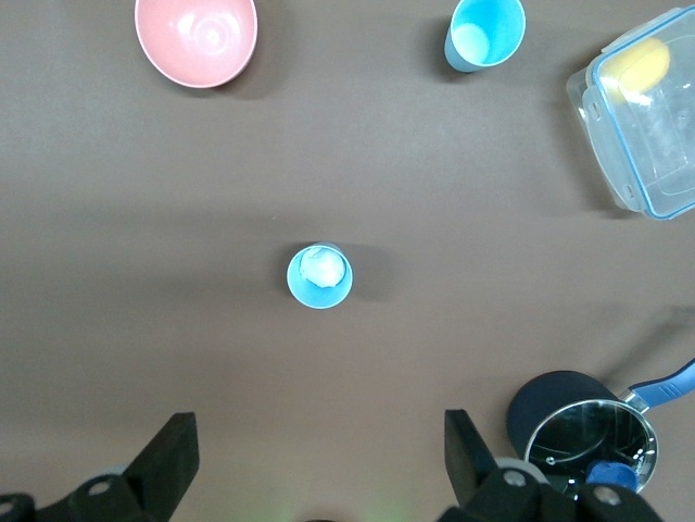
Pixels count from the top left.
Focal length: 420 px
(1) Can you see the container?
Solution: Yes.
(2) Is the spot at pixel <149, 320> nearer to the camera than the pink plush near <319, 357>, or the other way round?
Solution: Pink plush not found.
